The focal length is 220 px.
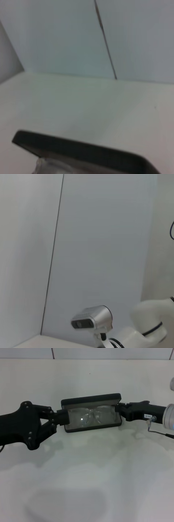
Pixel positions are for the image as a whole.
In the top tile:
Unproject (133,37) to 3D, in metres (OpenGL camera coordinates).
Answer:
(0.084, 0.090, -0.400)

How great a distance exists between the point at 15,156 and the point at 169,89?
0.949 ft

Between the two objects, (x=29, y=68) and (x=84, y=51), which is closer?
(x=84, y=51)

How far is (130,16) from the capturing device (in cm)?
38.2

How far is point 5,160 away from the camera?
0.36 m

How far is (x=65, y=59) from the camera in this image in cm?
57.8

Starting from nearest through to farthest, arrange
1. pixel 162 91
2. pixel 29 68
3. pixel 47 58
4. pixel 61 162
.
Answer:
1. pixel 61 162
2. pixel 162 91
3. pixel 47 58
4. pixel 29 68

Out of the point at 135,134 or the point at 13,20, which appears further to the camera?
the point at 13,20

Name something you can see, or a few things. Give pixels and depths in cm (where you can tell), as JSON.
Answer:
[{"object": "glasses", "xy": [48, 168]}, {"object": "lid", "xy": [85, 151], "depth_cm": 19.8}]

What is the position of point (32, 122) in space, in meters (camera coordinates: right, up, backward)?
(-0.113, -0.074, -0.451)

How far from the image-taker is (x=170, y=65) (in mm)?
384

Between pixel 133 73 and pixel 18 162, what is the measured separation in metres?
0.27

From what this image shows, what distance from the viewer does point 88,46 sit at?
1.615 feet

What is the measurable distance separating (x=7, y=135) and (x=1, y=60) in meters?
0.36

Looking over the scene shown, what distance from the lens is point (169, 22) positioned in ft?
1.13

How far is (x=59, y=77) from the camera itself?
0.64m

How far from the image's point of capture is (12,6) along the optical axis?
607mm

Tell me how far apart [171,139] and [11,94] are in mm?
503
